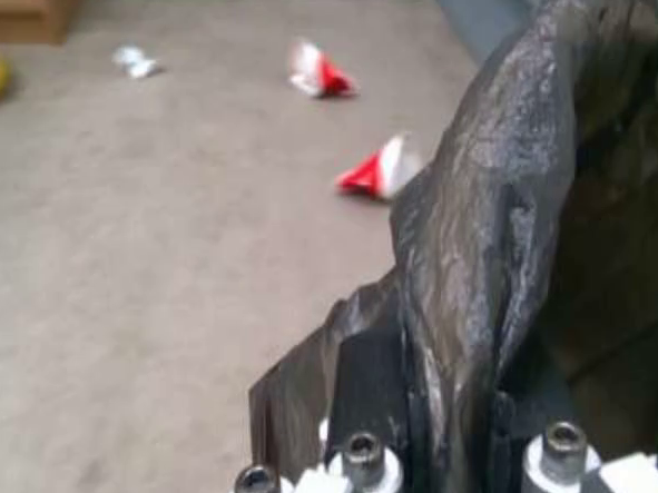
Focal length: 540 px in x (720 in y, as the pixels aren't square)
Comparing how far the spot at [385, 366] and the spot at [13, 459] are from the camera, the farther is the spot at [13, 459].
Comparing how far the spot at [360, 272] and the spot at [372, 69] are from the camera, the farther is the spot at [372, 69].
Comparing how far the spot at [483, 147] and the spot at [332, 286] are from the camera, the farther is the spot at [332, 286].
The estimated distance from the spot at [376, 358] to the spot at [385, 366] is 0.3 centimetres.
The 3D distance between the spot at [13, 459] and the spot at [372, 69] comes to 95.2 centimetres.
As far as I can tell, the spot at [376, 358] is 12.5 centimetres from the camera.
